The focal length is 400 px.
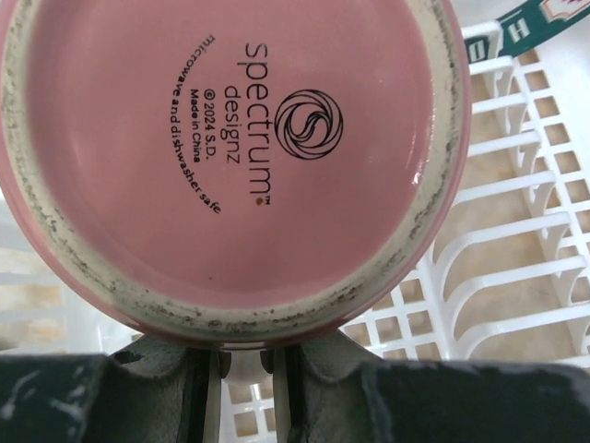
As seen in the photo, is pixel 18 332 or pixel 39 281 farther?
pixel 18 332

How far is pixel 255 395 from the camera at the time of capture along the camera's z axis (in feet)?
0.827

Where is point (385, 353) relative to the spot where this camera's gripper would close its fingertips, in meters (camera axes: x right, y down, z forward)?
(0.073, 0.060, 0.104)

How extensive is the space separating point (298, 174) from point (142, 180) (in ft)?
0.080

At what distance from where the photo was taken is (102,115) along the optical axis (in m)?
0.058

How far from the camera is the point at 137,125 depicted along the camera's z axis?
59mm

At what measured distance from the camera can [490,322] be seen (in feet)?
0.836

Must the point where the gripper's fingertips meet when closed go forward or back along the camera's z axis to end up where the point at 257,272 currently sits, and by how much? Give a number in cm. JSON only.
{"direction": "back", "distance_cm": 8.4}

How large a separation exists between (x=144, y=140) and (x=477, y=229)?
25.1 cm

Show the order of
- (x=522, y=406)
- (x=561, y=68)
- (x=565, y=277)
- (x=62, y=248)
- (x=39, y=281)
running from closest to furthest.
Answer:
(x=522, y=406) → (x=62, y=248) → (x=39, y=281) → (x=565, y=277) → (x=561, y=68)

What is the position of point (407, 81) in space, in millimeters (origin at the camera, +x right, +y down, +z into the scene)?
(18, -22, 65)

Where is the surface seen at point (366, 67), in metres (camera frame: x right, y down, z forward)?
(0.011, -0.024, 0.064)

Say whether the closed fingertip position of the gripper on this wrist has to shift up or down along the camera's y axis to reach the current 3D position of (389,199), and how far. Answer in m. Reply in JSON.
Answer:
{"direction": "up", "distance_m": 0.025}

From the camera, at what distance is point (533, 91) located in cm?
28.4

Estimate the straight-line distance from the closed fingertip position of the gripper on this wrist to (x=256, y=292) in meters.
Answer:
0.085

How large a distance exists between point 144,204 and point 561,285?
27.7cm

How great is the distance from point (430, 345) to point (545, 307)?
7.5 cm

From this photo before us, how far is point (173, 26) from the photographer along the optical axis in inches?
2.29

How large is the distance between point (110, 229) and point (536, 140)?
0.948 feet

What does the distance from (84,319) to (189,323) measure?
0.243 metres

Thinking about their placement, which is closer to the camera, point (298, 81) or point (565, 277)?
point (298, 81)

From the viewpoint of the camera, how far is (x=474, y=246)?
0.266 meters

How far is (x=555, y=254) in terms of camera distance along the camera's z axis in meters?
0.263

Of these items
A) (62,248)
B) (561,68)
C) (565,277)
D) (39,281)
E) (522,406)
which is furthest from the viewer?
(561,68)

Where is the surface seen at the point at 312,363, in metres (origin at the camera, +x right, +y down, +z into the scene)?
(0.003, 0.025, 0.071)

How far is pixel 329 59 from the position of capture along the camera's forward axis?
0.062 m
